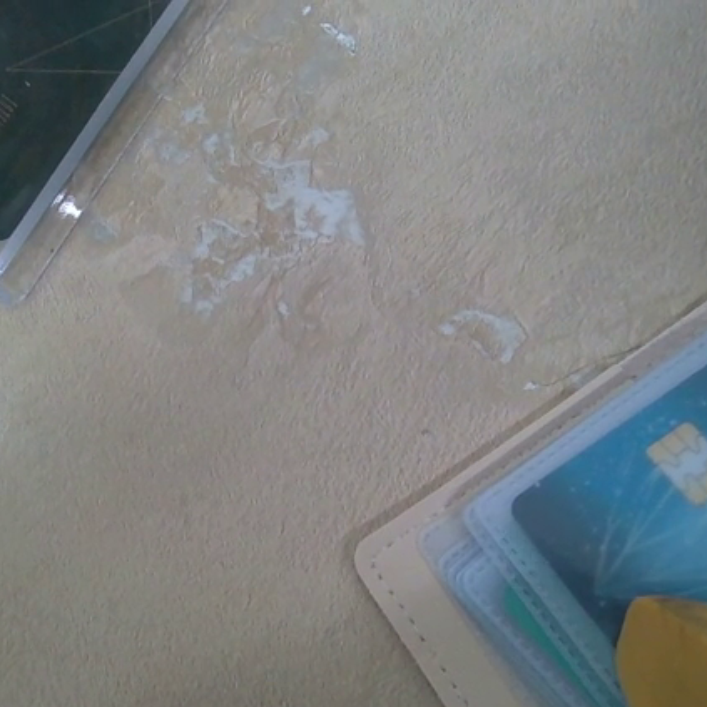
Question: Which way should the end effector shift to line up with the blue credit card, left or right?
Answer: Right

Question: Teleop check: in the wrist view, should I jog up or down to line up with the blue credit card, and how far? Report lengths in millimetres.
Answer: Up: 15 mm

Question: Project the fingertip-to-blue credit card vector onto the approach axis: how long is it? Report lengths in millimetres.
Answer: Approx. 12 mm

